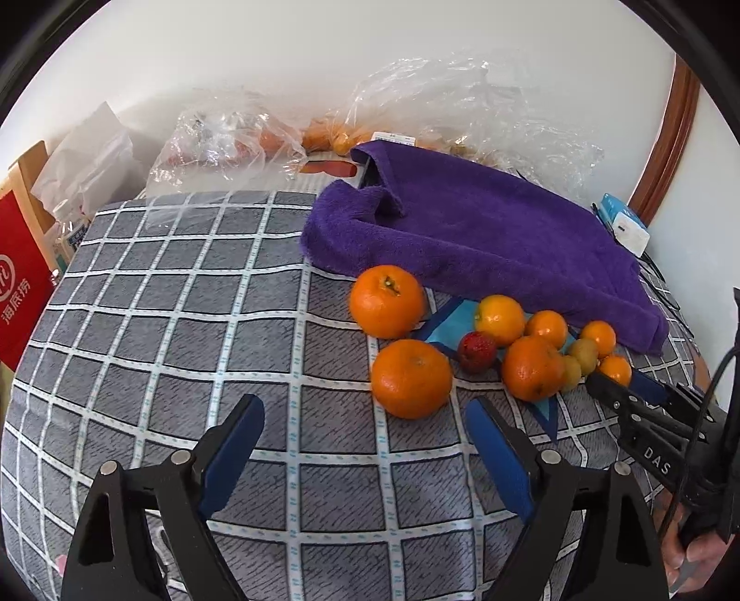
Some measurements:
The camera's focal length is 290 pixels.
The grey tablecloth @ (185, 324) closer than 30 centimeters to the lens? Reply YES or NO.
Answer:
YES
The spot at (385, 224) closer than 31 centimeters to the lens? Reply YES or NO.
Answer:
YES
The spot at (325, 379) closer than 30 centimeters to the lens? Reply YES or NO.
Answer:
YES
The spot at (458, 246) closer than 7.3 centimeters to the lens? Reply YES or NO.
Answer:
NO
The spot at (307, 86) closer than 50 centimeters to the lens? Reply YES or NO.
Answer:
YES
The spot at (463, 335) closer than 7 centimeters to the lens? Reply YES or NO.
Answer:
NO
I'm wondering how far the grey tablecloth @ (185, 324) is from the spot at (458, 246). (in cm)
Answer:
I get 18 centimeters.
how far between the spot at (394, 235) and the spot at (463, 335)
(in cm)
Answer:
roughly 8 centimeters
